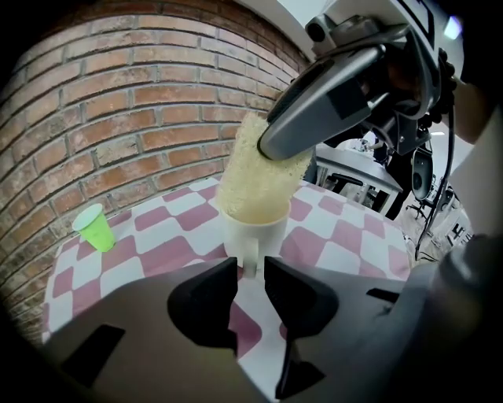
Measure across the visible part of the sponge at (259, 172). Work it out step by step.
True size ≈ 6.5 cm
Edges: (230, 159), (296, 189)
Size in the image = sqrt((296 - 230)^2 + (189 - 159)^2) = 72 px
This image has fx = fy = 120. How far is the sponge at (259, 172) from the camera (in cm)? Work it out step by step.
Depth = focal length * true size / size in the image = 120 * 6.5 / 72 = 10.8 cm
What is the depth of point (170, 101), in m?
0.227
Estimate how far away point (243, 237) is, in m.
0.127
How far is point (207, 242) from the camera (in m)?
0.197
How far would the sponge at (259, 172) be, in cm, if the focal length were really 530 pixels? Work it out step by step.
Depth = focal length * true size / size in the image = 530 * 6.5 / 72 = 47.8 cm
